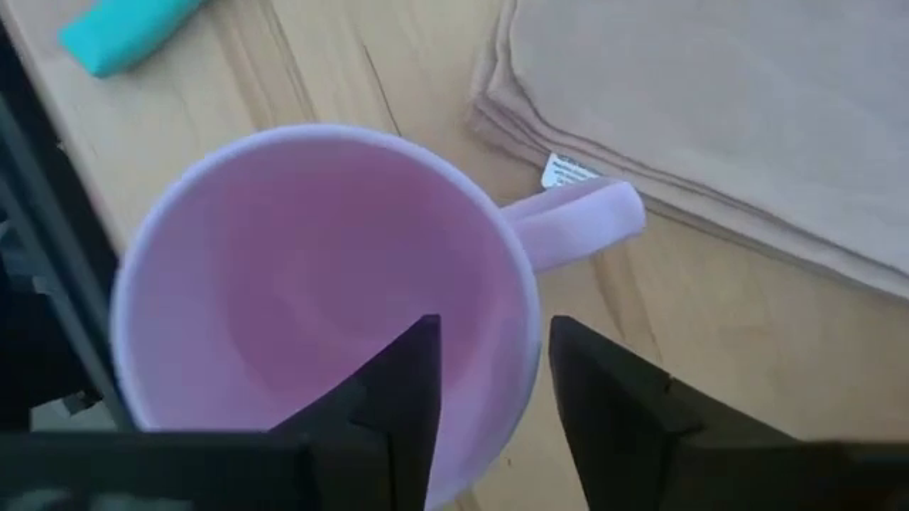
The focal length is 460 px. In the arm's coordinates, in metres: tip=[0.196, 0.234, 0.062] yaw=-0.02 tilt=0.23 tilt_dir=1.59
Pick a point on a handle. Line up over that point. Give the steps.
Handle: pixel (577, 226)
Where the gripper would land: (501, 328)
Error right in the image ≈ 0.017 m
Error up in the image ≈ 0.024 m
Image right, in the arm's axes = (cos(yaw), sin(yaw)) = (cos(-0.02), sin(-0.02)) = (1.000, -0.020)
Image up, in the arm's axes = (-sin(yaw), cos(yaw)) = (0.020, 1.000)
Move = error right × image right + error up × image up = 0.017 × (1.000, -0.020) + 0.024 × (0.020, 1.000) = (0.017, 0.024) m
Goal = tip + move = (0.196, 0.234) + (0.017, 0.024) = (0.213, 0.258) m
Length of the move = √(0.017² + 0.024²) = 0.029 m
Already lined up (within 0.02 m)? 0.029 ≥ 0.02, so no
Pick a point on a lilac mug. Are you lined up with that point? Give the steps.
Lilac mug: pixel (314, 284)
Where the gripper would land: (501, 328)
Error right in the image ≈ -0.057 m
Error up in the image ≈ 0.002 m
Image right, in the arm's axes = (cos(yaw), sin(yaw)) = (cos(-0.02), sin(-0.02)) = (1.000, -0.020)
Image up, in the arm's axes = (-sin(yaw), cos(yaw)) = (0.020, 1.000)
Move = error right × image right + error up × image up = -0.057 × (1.000, -0.020) + 0.002 × (0.020, 1.000) = (-0.057, 0.003) m
Goal = tip + move = (0.196, 0.234) + (-0.057, 0.003) = (0.139, 0.237) m
Length of the move = √((-0.057)² + 0.003²) = 0.057 m
Lined up (within 0.02 m)? 0.057 ≥ 0.02, so no
